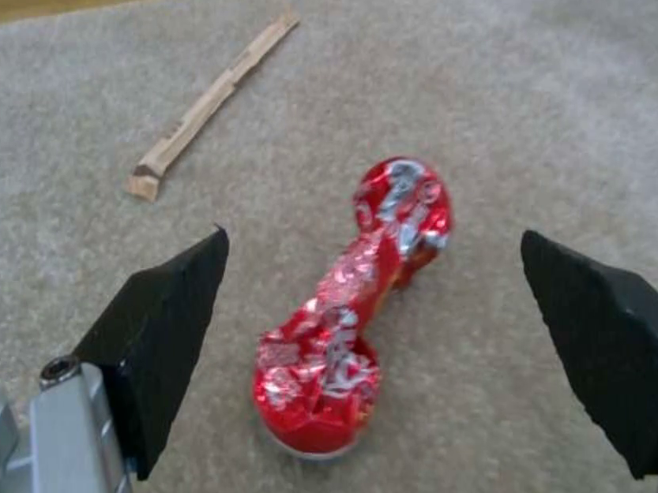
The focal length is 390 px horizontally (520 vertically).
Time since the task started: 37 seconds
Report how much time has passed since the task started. 37 seconds
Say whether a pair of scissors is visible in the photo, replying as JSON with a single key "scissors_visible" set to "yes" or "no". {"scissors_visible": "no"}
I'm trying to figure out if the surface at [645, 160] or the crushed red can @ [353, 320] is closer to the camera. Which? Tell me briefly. Looks like the crushed red can @ [353, 320].
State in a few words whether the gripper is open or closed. The gripper is open.
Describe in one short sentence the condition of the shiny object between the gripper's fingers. It is crushed and twisted out of shape.
